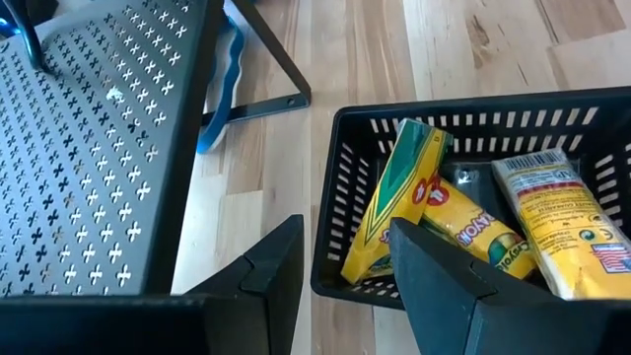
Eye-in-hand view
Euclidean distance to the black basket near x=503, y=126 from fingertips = 125 mm
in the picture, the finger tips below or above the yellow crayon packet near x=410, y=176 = below
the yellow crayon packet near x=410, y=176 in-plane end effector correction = right: 38 mm and up: 1 mm
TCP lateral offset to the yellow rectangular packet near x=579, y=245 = right: 102 mm
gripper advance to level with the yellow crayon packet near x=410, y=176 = 59 mm
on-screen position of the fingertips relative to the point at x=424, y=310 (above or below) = above
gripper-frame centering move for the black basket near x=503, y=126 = right: 93 mm and up: 23 mm
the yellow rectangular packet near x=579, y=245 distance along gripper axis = 21 mm
